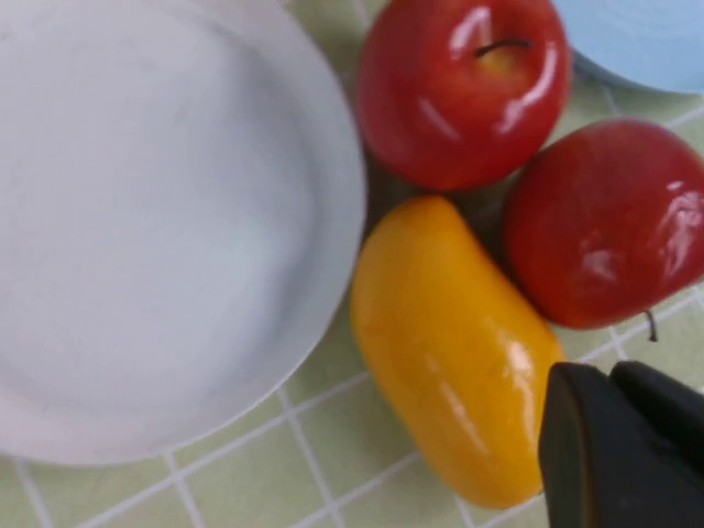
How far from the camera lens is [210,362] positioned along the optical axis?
262 mm

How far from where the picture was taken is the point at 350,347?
27.7cm

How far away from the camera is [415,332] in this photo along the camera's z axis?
0.787ft

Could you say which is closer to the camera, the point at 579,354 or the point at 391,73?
the point at 391,73

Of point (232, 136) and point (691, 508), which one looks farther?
point (232, 136)

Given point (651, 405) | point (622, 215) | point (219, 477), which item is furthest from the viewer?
point (219, 477)

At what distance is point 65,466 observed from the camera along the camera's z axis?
252 millimetres

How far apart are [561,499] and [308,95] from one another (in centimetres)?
22.9

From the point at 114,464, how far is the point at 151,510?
0.022m

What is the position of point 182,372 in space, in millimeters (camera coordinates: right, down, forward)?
(-64, 36, 260)

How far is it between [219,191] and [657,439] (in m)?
0.213

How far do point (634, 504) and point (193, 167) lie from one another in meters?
0.231

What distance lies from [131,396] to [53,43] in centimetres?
14.1

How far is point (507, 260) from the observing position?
26.7cm

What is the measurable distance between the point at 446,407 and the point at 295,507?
78 mm

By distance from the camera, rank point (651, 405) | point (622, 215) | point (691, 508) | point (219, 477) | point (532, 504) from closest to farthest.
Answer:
1. point (691, 508)
2. point (651, 405)
3. point (622, 215)
4. point (219, 477)
5. point (532, 504)

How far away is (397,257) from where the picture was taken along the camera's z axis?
24.8 cm

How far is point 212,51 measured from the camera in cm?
27.6

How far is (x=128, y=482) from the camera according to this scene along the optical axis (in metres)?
0.255

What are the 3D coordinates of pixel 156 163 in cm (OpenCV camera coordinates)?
(-7.6, -4.6, 26.6)

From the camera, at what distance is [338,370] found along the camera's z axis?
27.5 centimetres

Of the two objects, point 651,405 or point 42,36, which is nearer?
point 651,405

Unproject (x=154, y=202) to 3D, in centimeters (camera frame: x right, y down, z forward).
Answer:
(-7.6, -3.0, 26.5)
